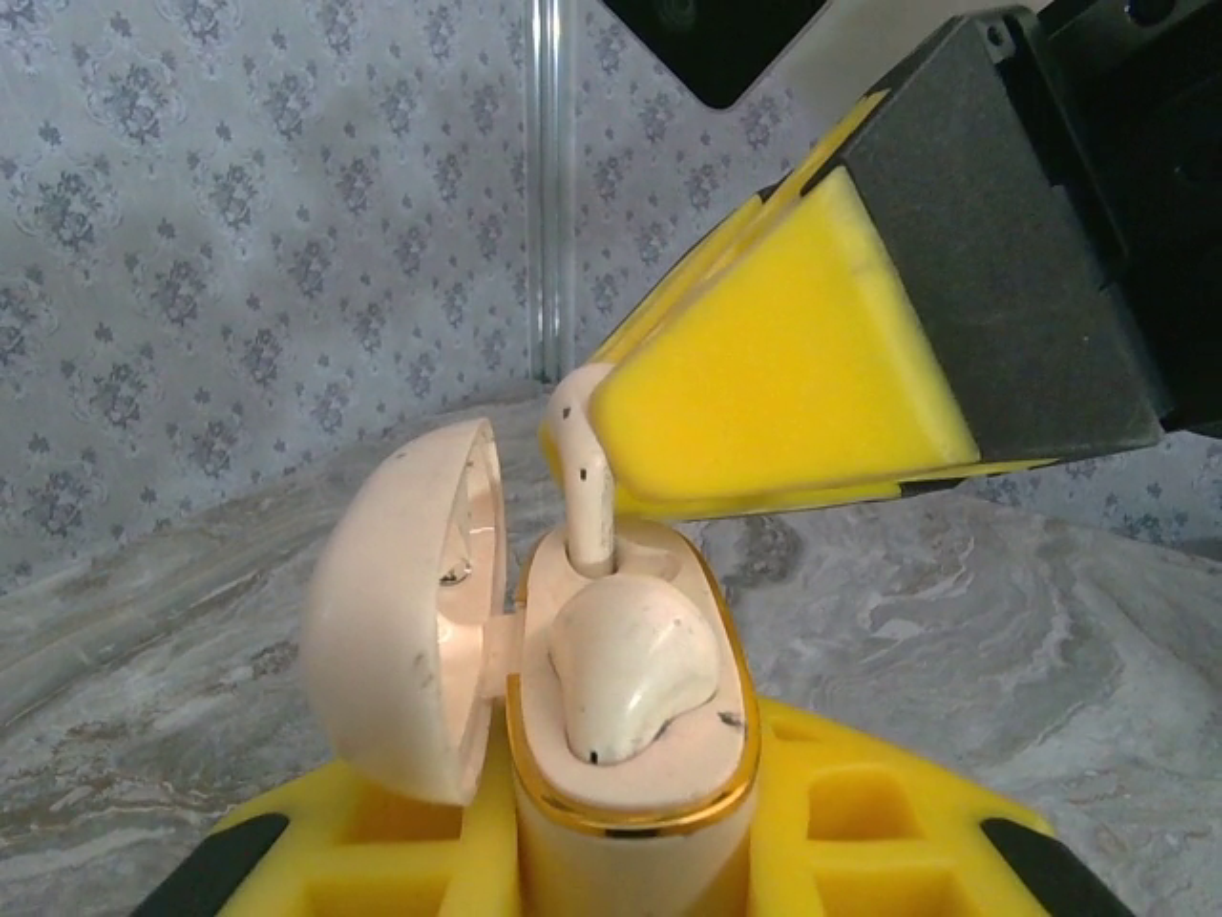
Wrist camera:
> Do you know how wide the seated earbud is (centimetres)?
approximately 1.4 cm
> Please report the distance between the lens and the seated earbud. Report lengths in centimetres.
approximately 6.0 cm
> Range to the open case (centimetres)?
approximately 5.8 cm
